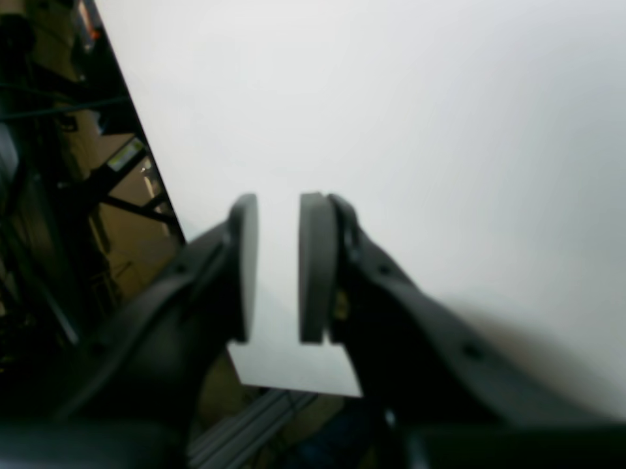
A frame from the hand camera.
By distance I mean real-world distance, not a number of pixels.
Please determine how far apart the spot at pixel (308, 156) and the spot at pixel (360, 84) are.
~57 mm
Compute the depth of the spot at pixel (308, 156) in camera coordinates.
~238 mm
Quick one: depth of the spot at pixel (295, 27)?
~220 mm
Tell me: the spot at pixel (542, 265) or the spot at pixel (300, 114), which is nearer the camera?
The spot at pixel (542, 265)
Distance of the spot at pixel (616, 150) from the lens?
~142 mm
Camera-to-spot at pixel (360, 84) range?
~200 mm
Please report the distance between the lens and the spot at pixel (447, 148).
~180 mm
